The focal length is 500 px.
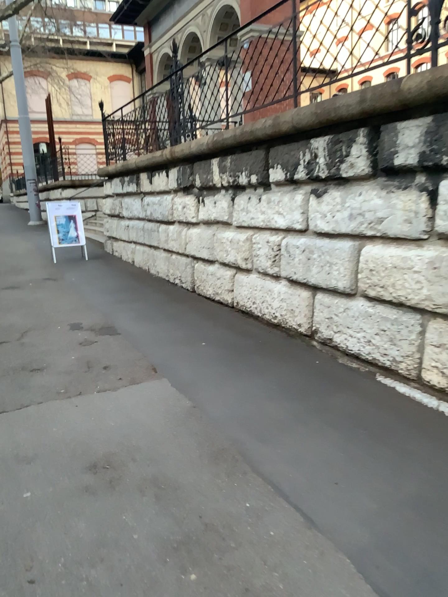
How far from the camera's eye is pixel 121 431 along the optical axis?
2980 mm

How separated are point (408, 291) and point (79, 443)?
7.42 ft

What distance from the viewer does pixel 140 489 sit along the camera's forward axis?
2.41m

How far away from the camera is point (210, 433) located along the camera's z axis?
2.93 m

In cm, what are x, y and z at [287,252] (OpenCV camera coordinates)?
(59, -37, 461)

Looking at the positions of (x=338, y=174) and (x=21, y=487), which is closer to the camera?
(x=21, y=487)

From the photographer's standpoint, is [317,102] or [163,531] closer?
[163,531]

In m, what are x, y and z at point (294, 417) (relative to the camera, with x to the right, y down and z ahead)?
(0.44, 0.78, 3.09)

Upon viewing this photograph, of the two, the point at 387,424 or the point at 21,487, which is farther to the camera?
the point at 387,424

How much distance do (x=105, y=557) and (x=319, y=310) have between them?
8.97ft

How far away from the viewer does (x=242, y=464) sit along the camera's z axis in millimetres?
2602

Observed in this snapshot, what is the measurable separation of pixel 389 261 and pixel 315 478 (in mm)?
1656

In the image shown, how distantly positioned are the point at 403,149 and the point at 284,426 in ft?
6.43

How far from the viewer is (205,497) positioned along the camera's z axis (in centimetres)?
235

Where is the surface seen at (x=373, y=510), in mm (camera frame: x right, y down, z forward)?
(662, 964, 2203)

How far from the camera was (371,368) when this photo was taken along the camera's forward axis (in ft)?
12.2

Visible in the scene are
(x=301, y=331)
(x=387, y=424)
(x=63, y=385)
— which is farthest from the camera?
(x=301, y=331)

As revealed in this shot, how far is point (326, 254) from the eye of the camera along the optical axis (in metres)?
4.08

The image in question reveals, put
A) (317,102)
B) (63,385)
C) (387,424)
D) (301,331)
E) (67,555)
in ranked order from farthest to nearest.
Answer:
(301,331), (317,102), (63,385), (387,424), (67,555)

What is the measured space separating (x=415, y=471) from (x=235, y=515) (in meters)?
0.94

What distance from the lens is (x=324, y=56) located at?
4.04 meters

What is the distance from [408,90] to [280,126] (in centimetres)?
156

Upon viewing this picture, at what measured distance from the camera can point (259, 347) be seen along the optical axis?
4383 mm
